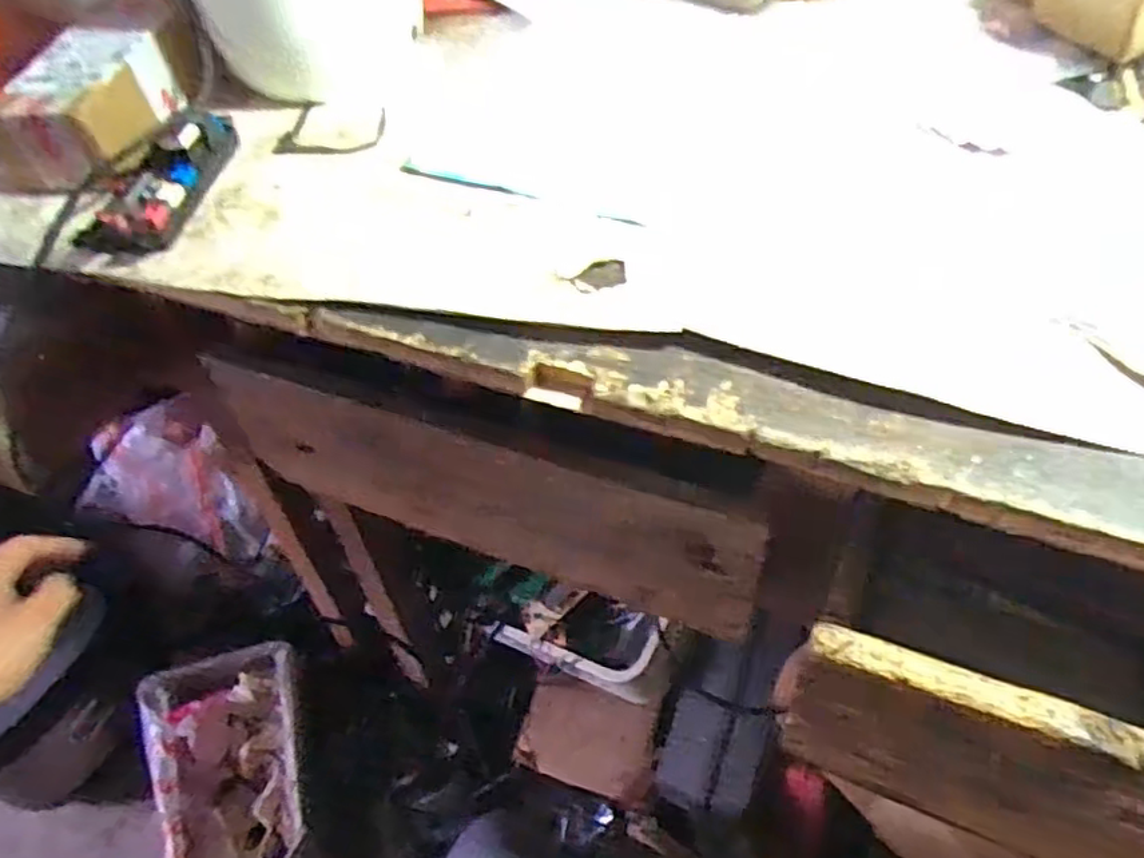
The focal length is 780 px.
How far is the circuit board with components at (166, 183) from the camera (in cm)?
53.8
